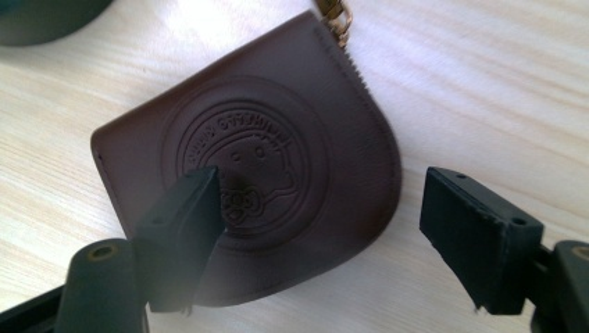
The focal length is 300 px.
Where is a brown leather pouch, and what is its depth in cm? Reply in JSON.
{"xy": [272, 117], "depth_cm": 10.1}
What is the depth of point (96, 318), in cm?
4.7
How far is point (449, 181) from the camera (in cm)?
8.5
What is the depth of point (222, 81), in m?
0.101
